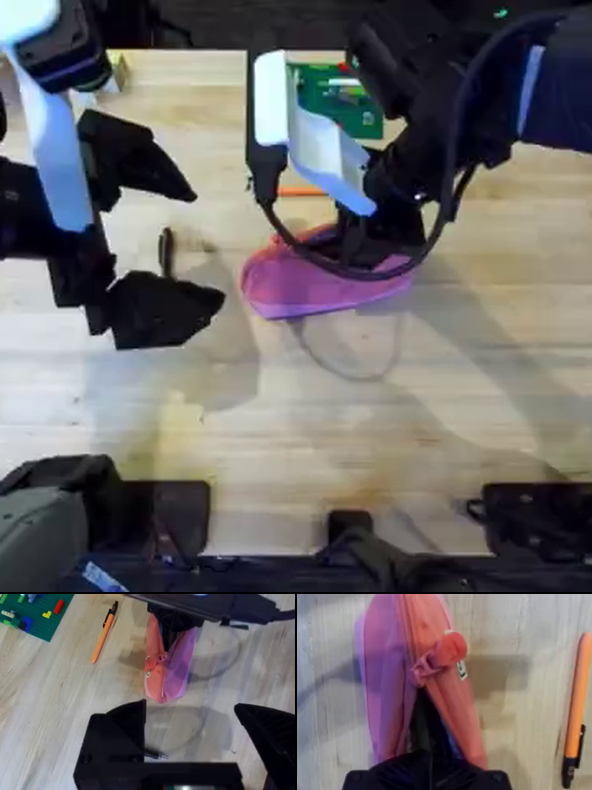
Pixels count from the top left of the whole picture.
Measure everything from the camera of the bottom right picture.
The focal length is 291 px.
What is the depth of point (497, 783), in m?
0.160
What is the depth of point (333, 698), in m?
0.260
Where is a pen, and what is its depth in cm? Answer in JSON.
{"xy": [577, 705], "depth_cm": 26.6}
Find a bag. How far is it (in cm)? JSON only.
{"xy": [404, 681], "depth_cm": 18.0}
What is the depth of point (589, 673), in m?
0.265
